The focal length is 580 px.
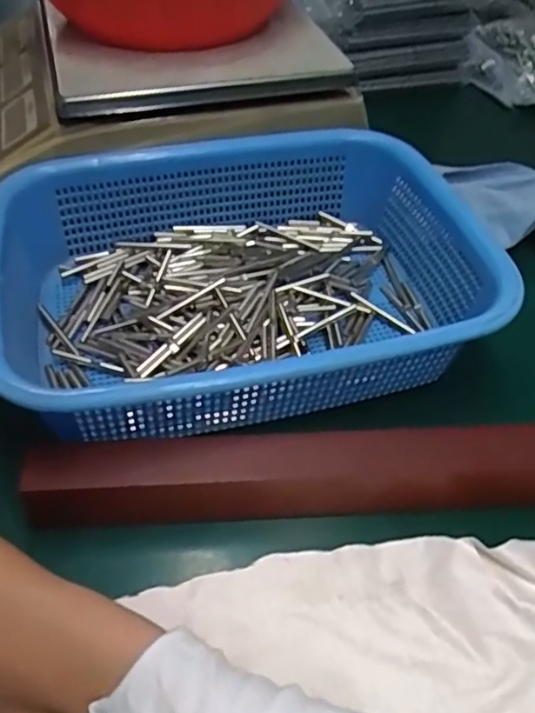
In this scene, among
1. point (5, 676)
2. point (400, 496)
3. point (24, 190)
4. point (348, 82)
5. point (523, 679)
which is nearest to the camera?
point (5, 676)

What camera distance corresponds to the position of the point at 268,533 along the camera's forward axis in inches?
11.52

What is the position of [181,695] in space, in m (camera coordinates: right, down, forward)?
(-0.025, 0.098, 0.171)

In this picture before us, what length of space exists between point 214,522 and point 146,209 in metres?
0.22

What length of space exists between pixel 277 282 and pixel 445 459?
158mm

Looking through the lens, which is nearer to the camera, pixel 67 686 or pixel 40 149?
pixel 67 686

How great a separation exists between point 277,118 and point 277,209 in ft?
0.21

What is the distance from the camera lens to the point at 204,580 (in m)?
0.27

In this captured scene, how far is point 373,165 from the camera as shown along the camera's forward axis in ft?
1.36

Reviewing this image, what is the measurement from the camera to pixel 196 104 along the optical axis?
37.4 cm

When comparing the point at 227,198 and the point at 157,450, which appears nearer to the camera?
the point at 157,450

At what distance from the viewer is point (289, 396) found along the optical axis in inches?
12.14

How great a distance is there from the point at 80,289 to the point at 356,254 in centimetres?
19.6

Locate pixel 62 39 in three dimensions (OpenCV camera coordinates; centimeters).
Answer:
(-14.6, -22.5, 40.3)

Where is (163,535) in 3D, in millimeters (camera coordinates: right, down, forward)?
(-52, 89, 292)

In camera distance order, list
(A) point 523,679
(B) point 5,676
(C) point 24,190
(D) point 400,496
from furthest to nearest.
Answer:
(C) point 24,190 > (D) point 400,496 > (A) point 523,679 > (B) point 5,676

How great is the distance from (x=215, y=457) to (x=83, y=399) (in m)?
0.07

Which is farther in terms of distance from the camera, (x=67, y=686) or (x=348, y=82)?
(x=348, y=82)

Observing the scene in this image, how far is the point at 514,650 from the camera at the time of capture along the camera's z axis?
0.26m

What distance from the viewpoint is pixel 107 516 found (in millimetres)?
284

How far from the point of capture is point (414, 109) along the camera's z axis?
0.62 metres

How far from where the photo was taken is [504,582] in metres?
0.28

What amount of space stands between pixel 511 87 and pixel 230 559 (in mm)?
553
